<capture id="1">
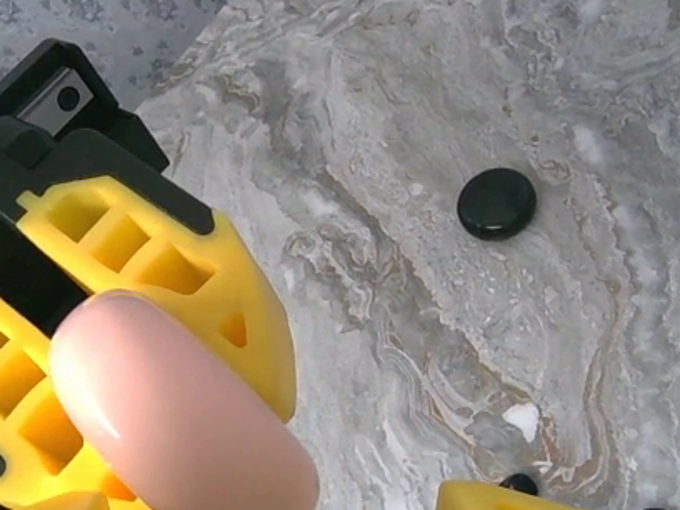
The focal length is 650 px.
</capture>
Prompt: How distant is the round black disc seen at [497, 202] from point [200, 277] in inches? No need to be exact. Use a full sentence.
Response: A string stretched from point [200, 277] to the round black disc seen at [497, 202] would measure 13 inches.

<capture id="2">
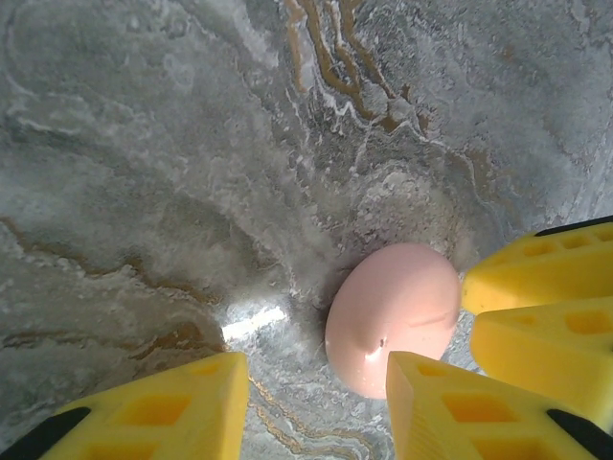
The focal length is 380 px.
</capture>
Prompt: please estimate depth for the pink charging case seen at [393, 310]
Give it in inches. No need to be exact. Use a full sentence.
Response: The estimated depth of the pink charging case seen at [393, 310] from the camera is 4 inches.

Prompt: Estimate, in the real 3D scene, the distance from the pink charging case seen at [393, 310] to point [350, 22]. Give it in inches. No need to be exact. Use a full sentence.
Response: The segment joining the pink charging case seen at [393, 310] and point [350, 22] has a length of 3 inches.

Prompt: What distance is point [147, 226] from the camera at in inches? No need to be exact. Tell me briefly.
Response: The distance from the camera to point [147, 226] is 3 inches.

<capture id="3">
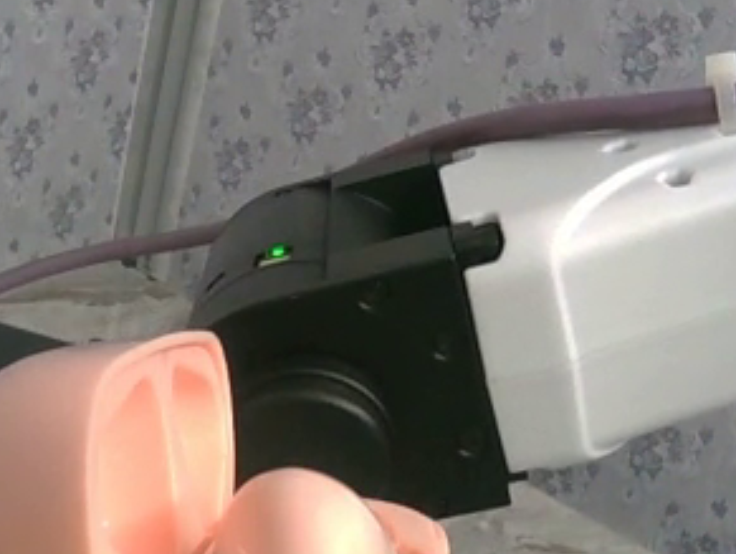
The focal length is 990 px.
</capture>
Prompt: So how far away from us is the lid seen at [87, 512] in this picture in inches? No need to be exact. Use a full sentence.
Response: The z-distance from the camera to the lid seen at [87, 512] is 2 inches.

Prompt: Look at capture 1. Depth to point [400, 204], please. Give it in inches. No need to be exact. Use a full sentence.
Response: Judging by eye, point [400, 204] is 19 inches from the camera.

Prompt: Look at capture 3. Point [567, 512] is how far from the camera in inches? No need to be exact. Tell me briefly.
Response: The image puts point [567, 512] at a depth of 27 inches.

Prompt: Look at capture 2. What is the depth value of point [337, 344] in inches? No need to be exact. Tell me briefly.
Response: The image puts point [337, 344] at a depth of 4 inches.

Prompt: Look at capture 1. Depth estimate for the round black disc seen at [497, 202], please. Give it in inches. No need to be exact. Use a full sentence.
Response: The distance from the camera to the round black disc seen at [497, 202] is 17 inches.

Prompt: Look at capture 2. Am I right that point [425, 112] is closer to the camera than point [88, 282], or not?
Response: no

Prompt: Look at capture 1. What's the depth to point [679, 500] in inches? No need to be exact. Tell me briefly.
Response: In camera coordinates, point [679, 500] has a depth of 13 inches.

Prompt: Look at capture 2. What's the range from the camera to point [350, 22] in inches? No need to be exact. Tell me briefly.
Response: The scene depth at point [350, 22] is 4 inches.

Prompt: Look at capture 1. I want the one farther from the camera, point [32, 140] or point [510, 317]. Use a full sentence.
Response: Comparing point [32, 140] with point [510, 317], the object at greater depth is point [510, 317].

